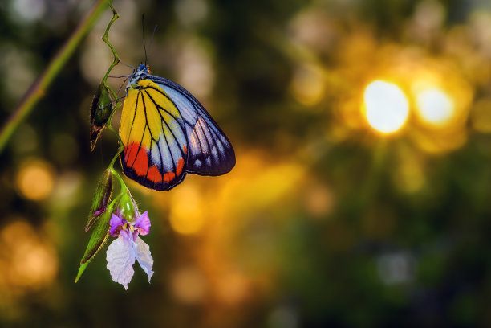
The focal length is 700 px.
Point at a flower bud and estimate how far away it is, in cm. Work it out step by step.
Location: (99, 112)
Endpoints: (92, 149), (104, 85)
Span in the image = √((104 − 92)² + (149 − 85)²) = 65 px
True span ≈ 1.7 cm
Depth = focal length × true span / span in the image = 700 × 1.7 / 65 = 18.3 cm
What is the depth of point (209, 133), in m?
0.210
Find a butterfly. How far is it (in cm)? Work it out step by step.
Location: (168, 134)
Endpoints: (126, 88), (206, 174)
Span in the image = √((206 − 126)² + (174 − 88)²) = 117 px
True span ≈ 3.5 cm
Depth = focal length × true span / span in the image = 700 × 3.5 / 117 = 20.9 cm
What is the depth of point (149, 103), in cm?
21.8
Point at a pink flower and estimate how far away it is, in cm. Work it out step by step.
Location: (128, 248)
Endpoints: (126, 289), (136, 210)
Span in the image = √((136 − 126)² + (289 − 210)²) = 80 px
True span ≈ 2.1 cm
Depth = focal length × true span / span in the image = 700 × 2.1 / 80 = 18.4 cm
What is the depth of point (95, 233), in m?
0.193
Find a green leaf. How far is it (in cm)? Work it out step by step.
Location: (96, 239)
Endpoints: (75, 281), (111, 206)
Span in the image = √((111 − 75)² + (281 − 206)²) = 83 px
True span ≈ 2.3 cm
Depth = focal length × true span / span in the image = 700 × 2.3 / 83 = 19.4 cm
